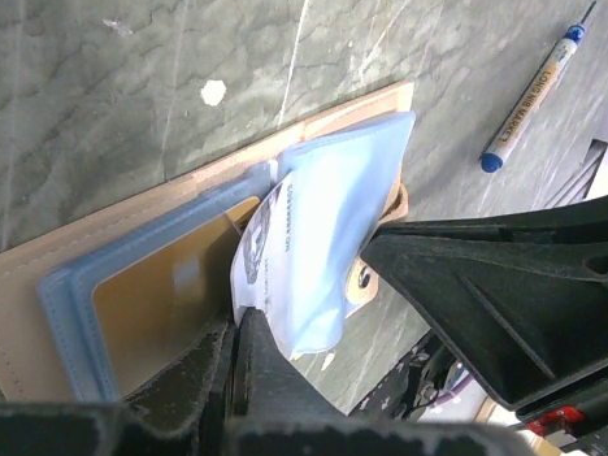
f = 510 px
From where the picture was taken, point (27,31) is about 3.4 in away.
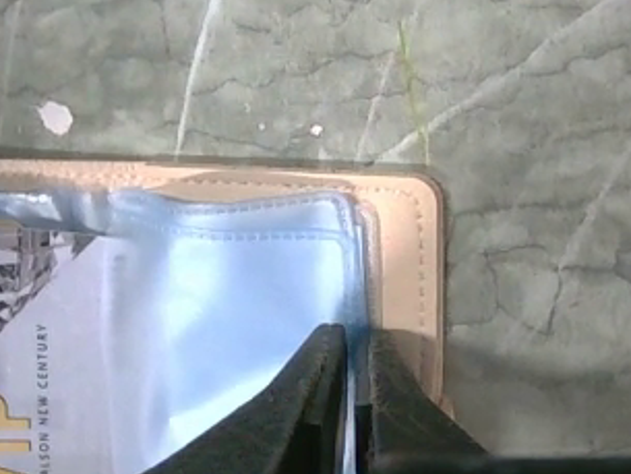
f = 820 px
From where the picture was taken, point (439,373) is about 5.9 in away.
